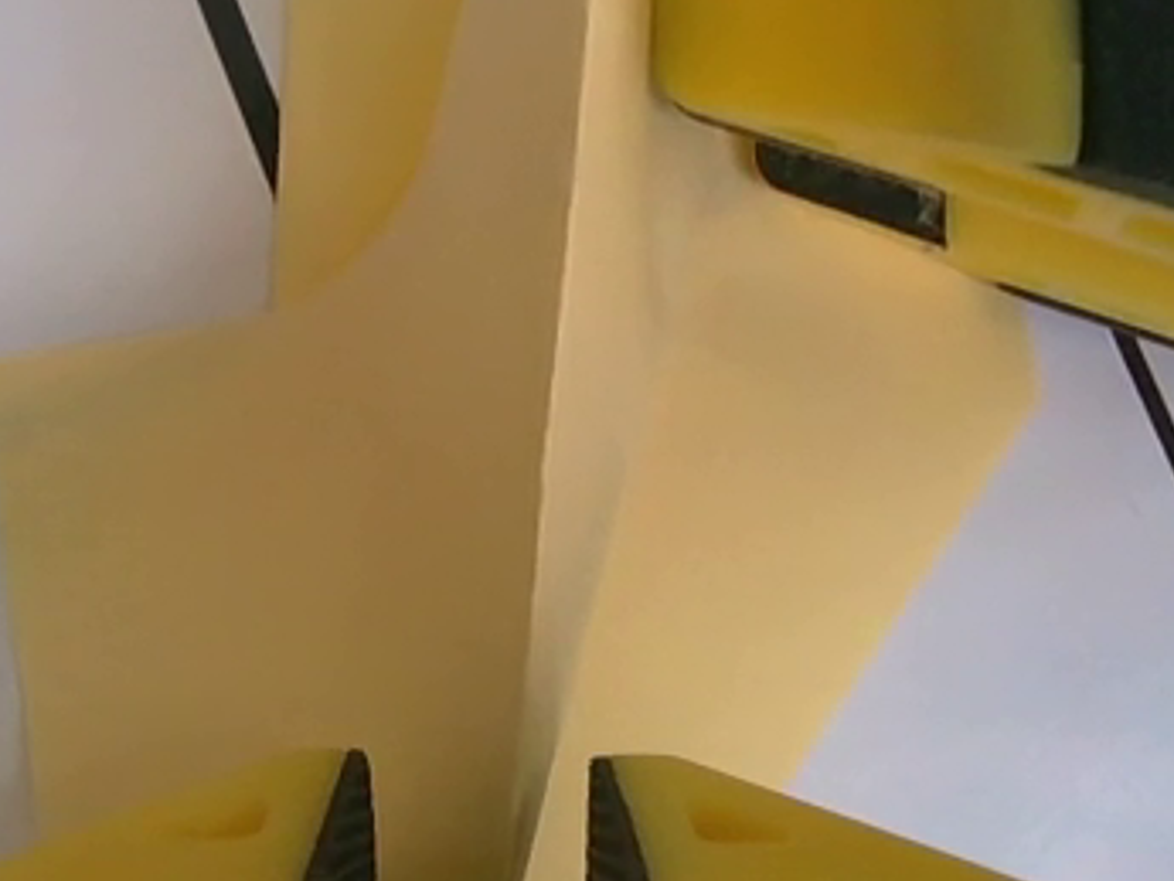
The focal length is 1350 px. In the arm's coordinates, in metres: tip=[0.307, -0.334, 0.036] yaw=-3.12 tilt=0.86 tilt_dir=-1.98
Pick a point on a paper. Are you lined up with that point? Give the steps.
Paper: pixel (406, 525)
Where the gripper would land if lowered vertically: (358, 800)
Offset right in the image ≈ 0.005 m
Offset up in the image ≈ 0.024 m
Image right, in the arm's axes = (cos(yaw), sin(yaw)) = (cos(-3.12), sin(-3.12)) = (-1.000, -0.022)
Image up, in the arm's axes = (-sin(yaw), cos(yaw)) = (0.022, -1.000)
Move = offset right × image right + offset up × image up = 0.005 × (-1.000, -0.022) + 0.024 × (0.022, -1.000) = (-0.004, -0.024) m
Goal = tip + move = (0.307, -0.334) + (-0.004, -0.024) = (0.303, -0.358) m
Distance to move = √((-0.004)² + (-0.024)²) = 0.024 m
Lined up (within 0.02 m)? 0.024 ≥ 0.02, so no
